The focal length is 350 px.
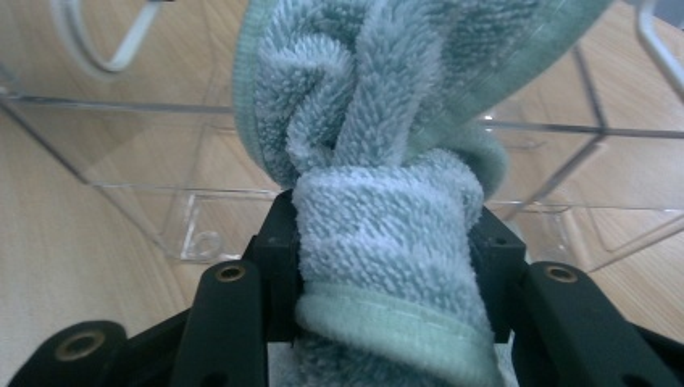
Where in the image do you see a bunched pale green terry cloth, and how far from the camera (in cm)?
(387,136), 7.5 cm

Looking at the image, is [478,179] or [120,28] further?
[120,28]

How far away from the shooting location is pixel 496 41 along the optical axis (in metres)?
0.065

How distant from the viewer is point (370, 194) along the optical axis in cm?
7.3

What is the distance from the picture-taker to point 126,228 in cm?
20.3

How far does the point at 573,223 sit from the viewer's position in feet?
0.737

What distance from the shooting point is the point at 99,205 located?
0.209 metres

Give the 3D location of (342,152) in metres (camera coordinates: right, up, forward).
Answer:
(0.000, 0.009, 0.079)

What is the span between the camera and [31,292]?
18.1 cm

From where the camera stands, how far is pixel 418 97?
0.240ft

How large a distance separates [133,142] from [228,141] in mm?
63

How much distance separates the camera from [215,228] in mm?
207

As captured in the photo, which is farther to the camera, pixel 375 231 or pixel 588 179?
pixel 588 179

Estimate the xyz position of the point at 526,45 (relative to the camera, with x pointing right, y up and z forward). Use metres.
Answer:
(0.034, 0.027, 0.064)

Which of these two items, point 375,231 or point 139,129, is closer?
point 375,231

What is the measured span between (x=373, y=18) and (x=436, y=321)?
0.059 metres

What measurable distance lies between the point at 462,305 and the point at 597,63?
1.169 ft

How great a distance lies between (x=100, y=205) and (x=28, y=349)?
8.0 cm
